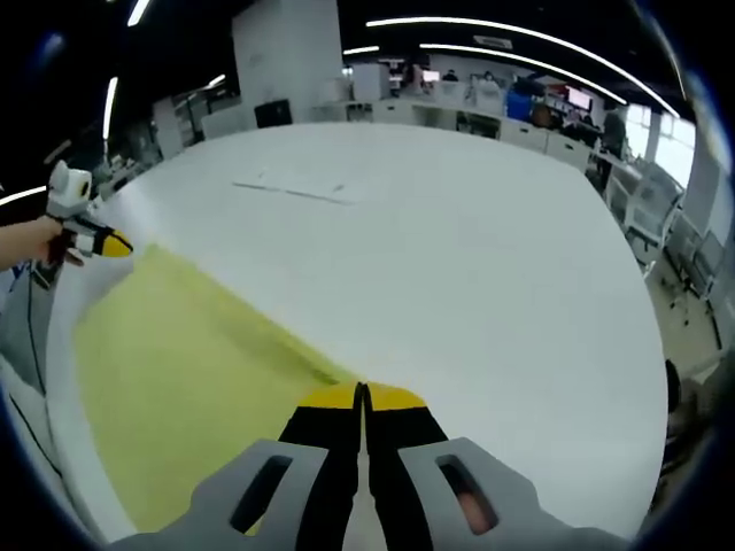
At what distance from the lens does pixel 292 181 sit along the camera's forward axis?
1.239 ft

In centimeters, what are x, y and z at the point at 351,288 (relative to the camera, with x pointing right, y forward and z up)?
(-1.0, 19.6, -1.0)

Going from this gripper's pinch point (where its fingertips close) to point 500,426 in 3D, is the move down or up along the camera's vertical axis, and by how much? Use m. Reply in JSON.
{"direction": "down", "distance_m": 0.033}

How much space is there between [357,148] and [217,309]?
46.4 centimetres

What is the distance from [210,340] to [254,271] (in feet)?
0.27

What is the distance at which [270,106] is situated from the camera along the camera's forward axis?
2019 millimetres

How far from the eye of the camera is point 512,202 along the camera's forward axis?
0.961ft

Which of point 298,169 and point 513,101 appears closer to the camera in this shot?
point 298,169

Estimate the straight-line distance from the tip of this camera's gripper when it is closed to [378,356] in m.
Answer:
0.02

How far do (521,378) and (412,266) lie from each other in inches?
5.06

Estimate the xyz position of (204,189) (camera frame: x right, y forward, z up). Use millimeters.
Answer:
(-354, 435, 194)

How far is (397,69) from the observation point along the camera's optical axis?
3375mm

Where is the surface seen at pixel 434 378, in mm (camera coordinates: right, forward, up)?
(44, 137, -63)

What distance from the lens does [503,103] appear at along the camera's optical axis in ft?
4.60

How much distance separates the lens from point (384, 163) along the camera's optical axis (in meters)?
0.41

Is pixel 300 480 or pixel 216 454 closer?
pixel 300 480

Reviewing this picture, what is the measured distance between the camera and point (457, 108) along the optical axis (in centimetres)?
158.7

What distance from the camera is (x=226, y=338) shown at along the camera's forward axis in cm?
16.3

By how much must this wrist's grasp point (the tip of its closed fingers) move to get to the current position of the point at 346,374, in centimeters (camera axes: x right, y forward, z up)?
(-2.2, 1.6, -0.6)

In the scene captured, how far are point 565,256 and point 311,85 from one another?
3.23 m

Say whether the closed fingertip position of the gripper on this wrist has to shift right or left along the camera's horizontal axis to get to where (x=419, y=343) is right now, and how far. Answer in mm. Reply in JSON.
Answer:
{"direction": "right", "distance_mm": 26}

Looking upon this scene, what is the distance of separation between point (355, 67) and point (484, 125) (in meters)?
2.60

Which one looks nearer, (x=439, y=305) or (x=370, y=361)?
(x=370, y=361)

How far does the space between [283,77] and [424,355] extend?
328.6 centimetres

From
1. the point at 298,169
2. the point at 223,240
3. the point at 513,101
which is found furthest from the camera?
the point at 513,101

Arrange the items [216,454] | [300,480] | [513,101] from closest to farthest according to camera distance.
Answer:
[300,480], [216,454], [513,101]

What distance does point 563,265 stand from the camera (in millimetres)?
197
